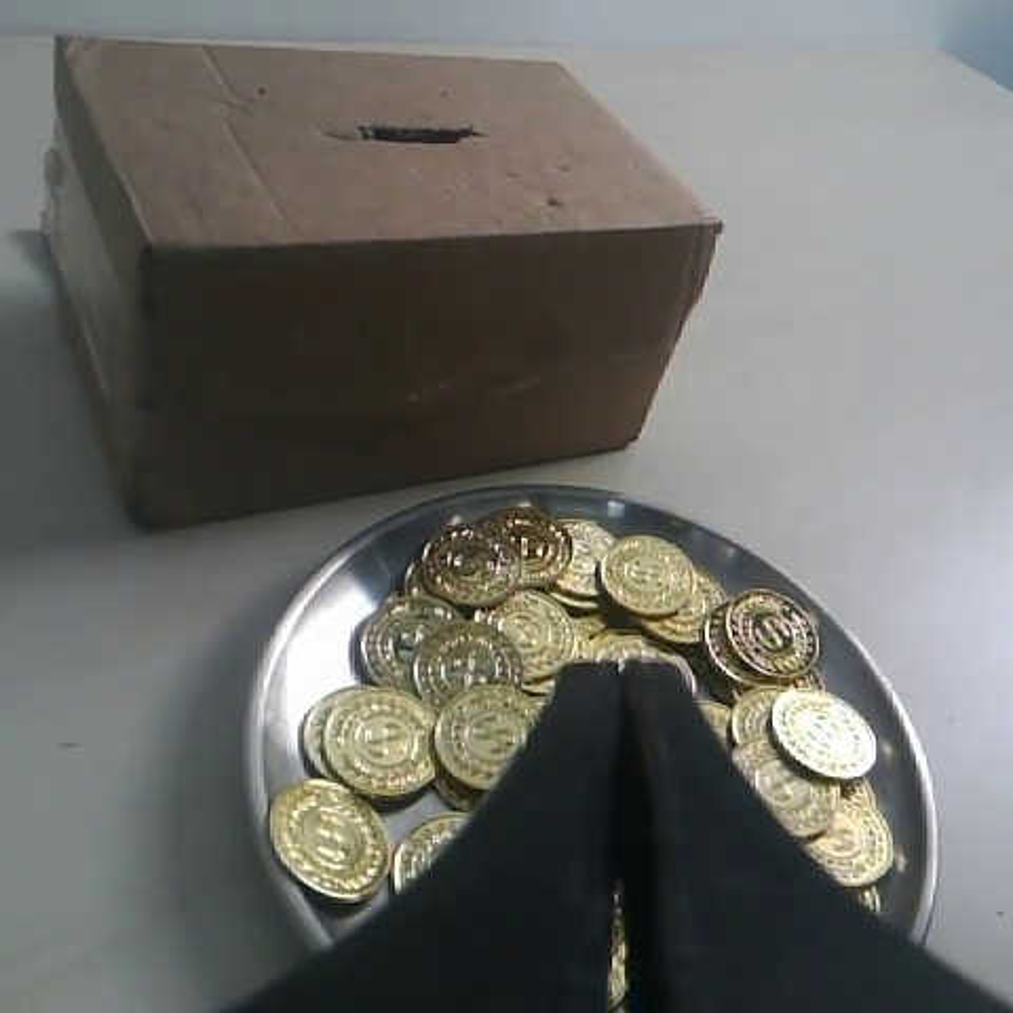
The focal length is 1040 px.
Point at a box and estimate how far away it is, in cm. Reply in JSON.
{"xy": [355, 273], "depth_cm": 30.1}
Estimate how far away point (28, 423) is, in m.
0.350
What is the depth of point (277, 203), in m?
0.299
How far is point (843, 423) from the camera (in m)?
0.484
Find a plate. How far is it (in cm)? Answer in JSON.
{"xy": [309, 655], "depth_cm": 29.8}
